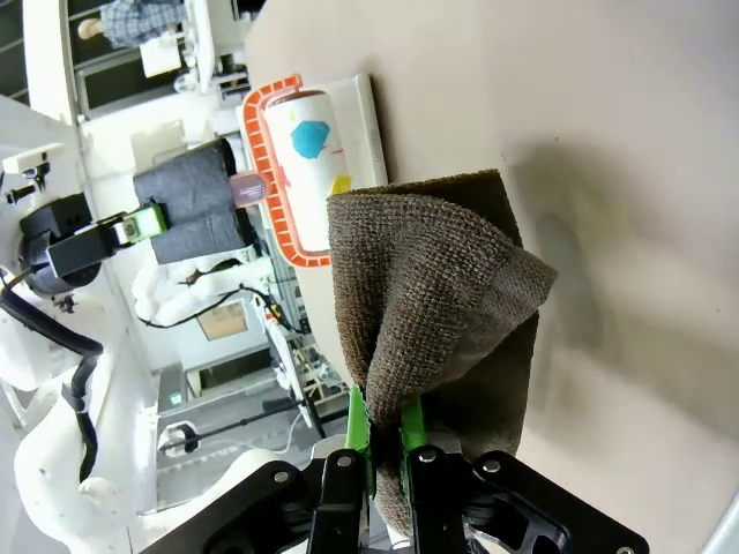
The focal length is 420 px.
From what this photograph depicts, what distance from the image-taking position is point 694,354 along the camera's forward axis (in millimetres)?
123

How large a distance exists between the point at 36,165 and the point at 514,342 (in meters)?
0.429

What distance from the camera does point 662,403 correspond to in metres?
0.142

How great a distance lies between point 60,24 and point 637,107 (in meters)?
6.193

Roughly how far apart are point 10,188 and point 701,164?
0.495m

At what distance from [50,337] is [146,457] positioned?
172.17 inches

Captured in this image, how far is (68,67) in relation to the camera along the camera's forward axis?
3.921 meters

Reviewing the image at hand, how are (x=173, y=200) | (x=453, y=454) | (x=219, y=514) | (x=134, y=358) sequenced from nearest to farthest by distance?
(x=219, y=514) → (x=453, y=454) → (x=173, y=200) → (x=134, y=358)

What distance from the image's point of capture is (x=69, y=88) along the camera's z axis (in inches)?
157.97

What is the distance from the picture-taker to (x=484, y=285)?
0.118m

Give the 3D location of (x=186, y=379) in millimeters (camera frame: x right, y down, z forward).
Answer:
(-2468, 1284, 5275)

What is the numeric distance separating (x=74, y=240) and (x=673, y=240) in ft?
1.307

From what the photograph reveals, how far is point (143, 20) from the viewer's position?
2504 millimetres

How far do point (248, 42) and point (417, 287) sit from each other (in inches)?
27.35

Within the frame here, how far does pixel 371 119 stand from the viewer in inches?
11.44

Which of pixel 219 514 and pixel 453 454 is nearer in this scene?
pixel 219 514

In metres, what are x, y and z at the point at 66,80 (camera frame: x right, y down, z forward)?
(-3.841, -2.600, 3.907)

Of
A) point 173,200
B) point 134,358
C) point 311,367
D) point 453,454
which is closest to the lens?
point 453,454

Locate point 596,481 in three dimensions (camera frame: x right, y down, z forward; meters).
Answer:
(0.126, 0.109, 0.191)

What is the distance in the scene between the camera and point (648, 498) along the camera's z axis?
6.09 inches

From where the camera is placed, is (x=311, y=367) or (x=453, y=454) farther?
(x=311, y=367)

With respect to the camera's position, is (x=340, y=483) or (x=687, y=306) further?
(x=687, y=306)

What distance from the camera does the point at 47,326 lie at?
0.328 meters
